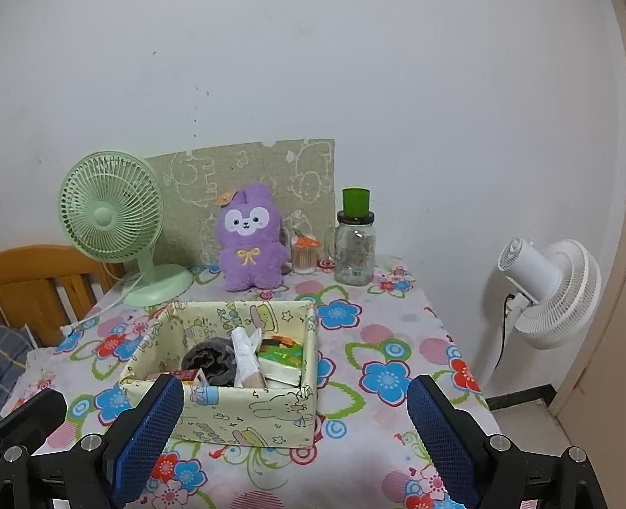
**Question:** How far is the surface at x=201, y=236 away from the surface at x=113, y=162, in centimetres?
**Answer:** Close to 31.3 centimetres.

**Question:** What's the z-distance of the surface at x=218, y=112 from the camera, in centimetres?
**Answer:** Approximately 60.1 centimetres.

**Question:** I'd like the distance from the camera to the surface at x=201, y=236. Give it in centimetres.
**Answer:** About 70.7 centimetres from the camera.

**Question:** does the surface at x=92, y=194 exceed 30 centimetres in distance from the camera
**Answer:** yes

